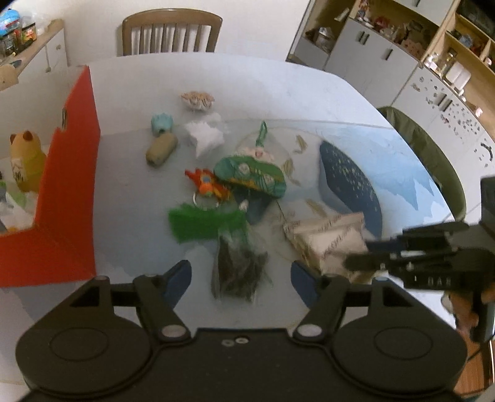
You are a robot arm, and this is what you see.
If the image were mistakenly rotated a full 360 degrees, which side of centre would the red box seen at <71, 186> land on, left or right?
left

Would pulling the tan cylinder seen at <161, 150> to the right bring it closer to the centre of the photo?
yes

Cropping away the half of the image with the tan cylinder seen at <161, 150>, which half would be kept, right or left?
right

Should a centred tool travel away from or towards the right side of the frame to grab the red box seen at <71, 186>?
away from

